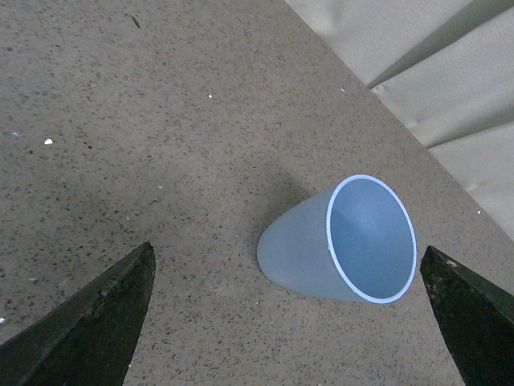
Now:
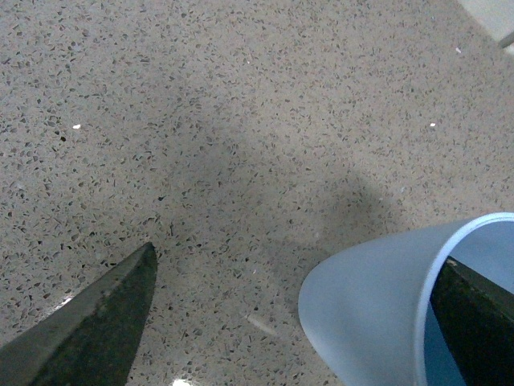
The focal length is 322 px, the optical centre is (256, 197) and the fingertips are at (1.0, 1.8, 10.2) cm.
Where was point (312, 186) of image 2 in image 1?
[258, 178]
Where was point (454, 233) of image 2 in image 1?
[336, 188]
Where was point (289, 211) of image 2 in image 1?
[245, 195]
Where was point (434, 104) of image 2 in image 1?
[331, 124]
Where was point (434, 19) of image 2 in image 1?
[326, 69]
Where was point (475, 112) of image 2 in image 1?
[356, 131]
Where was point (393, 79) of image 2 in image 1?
[304, 108]
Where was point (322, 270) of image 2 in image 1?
[269, 231]
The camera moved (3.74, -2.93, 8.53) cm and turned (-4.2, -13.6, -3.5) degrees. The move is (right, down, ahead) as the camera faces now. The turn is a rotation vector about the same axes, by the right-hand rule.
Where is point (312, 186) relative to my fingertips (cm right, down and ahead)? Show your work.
Match in image 1: (258, 178)
Lens distortion: small
Without the rotation = (258, 178) rotated by (4.2, 13.6, 3.5) degrees = (338, 156)
Shift in y = 156 - 186 = -30 px
Pixels from centre = 156 - 197 = -41 px
Depth = (focal length × move down - pixels from centre × move ahead) / shift = (322 × (-2.93) - (-41) × 8.53) / (-30) = (-943.46 - (-349.73)) / (-30) = -593.73 / (-30) = 19.8 cm
Right of the camera = (x - centre x) × depth / focal length = (312 - 256) × 19.8 / 322 = 3.4 cm
Down from the camera = (y - centre y) × depth / focal length = (186 - 197) × 19.8 / 322 = -0.7 cm
Offset = (right, down, depth) - fingertips = (3.4, -0.7, 19.8) - (1.0, 1.8, 10.2) = (2.4, -2.5, 9.6) cm
Between the fingers? no
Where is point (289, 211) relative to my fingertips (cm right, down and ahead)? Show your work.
Match in image 1: (245, 195)
Lens distortion: small
Without the rotation = (245, 195) rotated by (4.2, 13.6, 3.5) degrees = (323, 173)
Shift in y = 173 - 211 = -38 px
Pixels from centre = 173 - 197 = -24 px
Depth = (focal length × move down - pixels from centre × move ahead) / shift = (322 × (-2.93) - (-24) × 8.53) / (-38) = (-943.46 - (-204.72)) / (-38) = -738.74 / (-38) = 19.4 cm
Right of the camera = (x - centre x) × depth / focal length = (289 - 256) × 19.4 / 322 = 2.0 cm
Down from the camera = (y - centre y) × depth / focal length = (211 - 197) × 19.4 / 322 = 0.8 cm
Offset = (right, down, depth) - fingertips = (2.0, 0.8, 19.4) - (1.0, 1.8, 10.2) = (1.0, -1.0, 9.2) cm
Between the fingers? no
